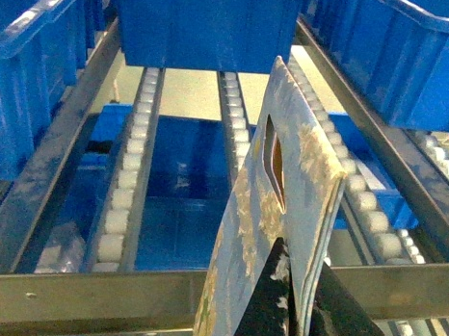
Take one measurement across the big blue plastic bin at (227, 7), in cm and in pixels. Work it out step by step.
Physical size ≈ 34.0 cm
Opposite edges: (116, 1), (298, 11)
Apparent size = √((298 - 116)² + (11 - 1)²) = 182 px
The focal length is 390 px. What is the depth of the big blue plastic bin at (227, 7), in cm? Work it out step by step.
Distance = focal length × physical size / apparent size = 390 × 34.0 / 182 = 72.9 cm
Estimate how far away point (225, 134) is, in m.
0.69
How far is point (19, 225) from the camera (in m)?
0.37
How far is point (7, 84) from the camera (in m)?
0.40
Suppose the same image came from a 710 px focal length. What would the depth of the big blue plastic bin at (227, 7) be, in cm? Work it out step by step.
Distance = focal length × physical size / apparent size = 710 × 34.0 / 182 = 132.6 cm
